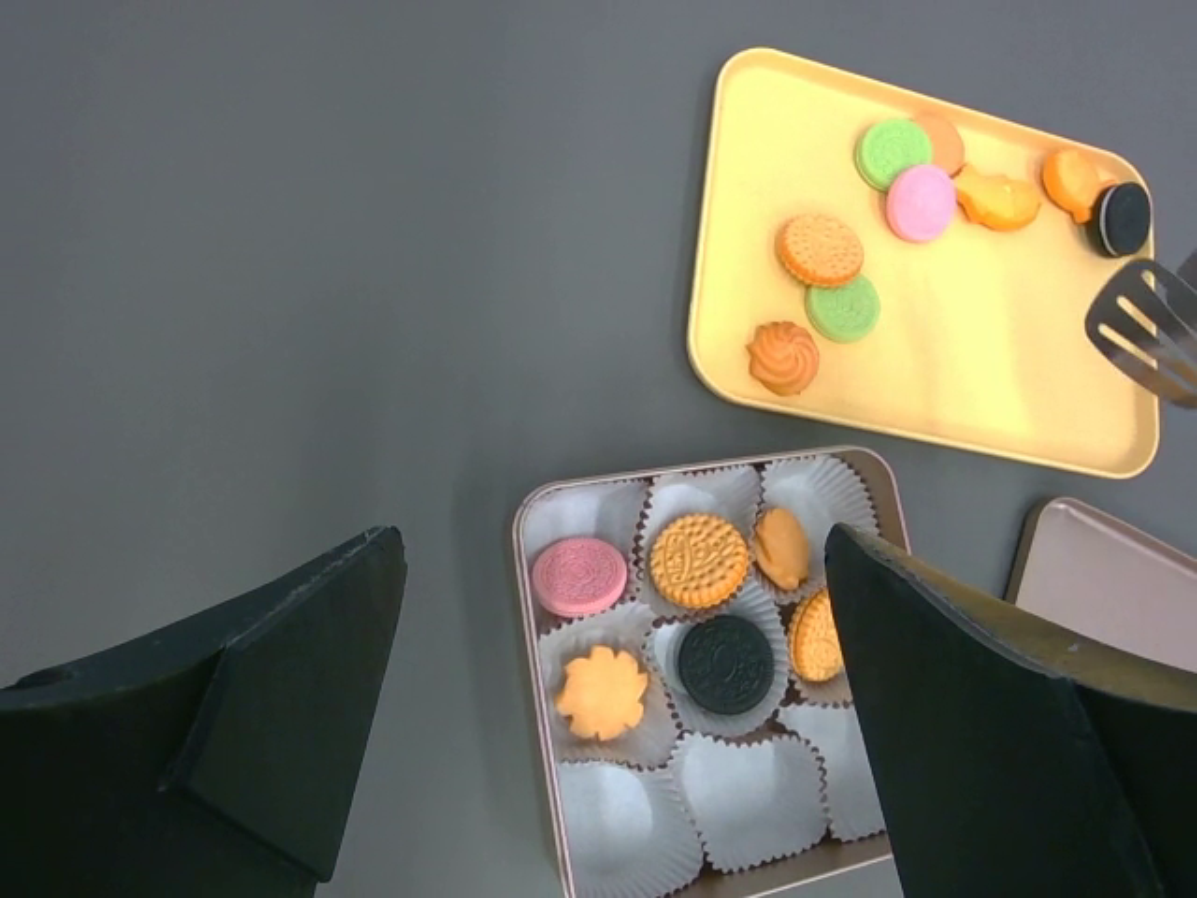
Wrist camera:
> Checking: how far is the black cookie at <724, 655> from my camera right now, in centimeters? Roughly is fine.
35 centimeters
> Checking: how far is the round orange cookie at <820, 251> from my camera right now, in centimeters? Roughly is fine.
41 centimeters
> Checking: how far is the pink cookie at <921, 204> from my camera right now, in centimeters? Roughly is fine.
43 centimeters
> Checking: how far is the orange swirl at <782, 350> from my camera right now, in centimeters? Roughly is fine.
40 centimeters
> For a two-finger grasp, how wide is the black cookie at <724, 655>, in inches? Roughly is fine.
2 inches
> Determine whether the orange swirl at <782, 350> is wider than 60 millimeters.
no
